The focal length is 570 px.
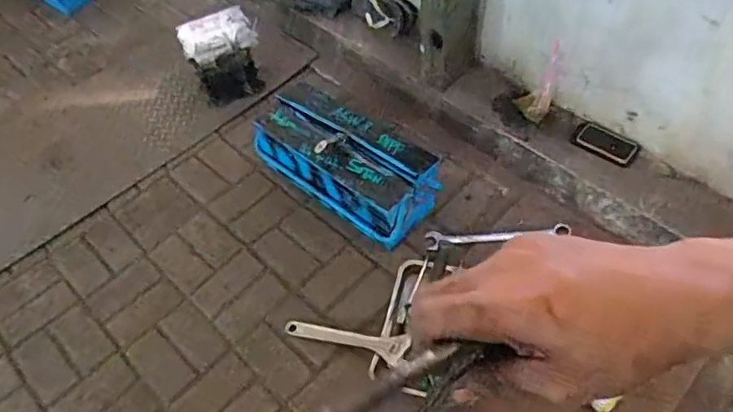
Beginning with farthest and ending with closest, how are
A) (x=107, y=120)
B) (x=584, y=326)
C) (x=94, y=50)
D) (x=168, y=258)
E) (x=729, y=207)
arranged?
(x=94, y=50) > (x=107, y=120) > (x=168, y=258) > (x=729, y=207) > (x=584, y=326)

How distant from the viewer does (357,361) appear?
1420 mm

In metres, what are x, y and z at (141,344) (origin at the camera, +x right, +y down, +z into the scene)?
(-0.605, 0.371, 1.524)

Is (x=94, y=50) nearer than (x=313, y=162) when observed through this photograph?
No

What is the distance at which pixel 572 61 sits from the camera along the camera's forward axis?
61.43 inches

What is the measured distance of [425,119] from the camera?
5.960 feet

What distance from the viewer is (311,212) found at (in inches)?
66.70

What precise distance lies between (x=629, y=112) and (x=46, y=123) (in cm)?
194.3

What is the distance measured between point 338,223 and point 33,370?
0.882 m

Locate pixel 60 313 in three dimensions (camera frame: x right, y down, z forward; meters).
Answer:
(-0.837, 0.295, 1.551)

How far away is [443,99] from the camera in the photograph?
5.836 feet

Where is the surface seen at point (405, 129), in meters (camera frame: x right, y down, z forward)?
(0.124, -0.247, 1.816)

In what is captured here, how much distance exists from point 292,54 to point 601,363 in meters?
1.901

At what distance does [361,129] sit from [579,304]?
1.438 metres

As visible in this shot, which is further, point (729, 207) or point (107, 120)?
point (107, 120)

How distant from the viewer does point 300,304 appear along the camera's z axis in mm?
1519

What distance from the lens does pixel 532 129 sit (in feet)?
5.770

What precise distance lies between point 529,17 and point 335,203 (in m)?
0.740

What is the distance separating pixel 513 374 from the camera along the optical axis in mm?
267

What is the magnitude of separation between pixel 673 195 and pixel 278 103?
1127 mm

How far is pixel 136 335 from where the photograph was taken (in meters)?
1.538

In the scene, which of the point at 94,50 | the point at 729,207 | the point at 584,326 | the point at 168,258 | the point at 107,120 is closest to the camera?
the point at 584,326
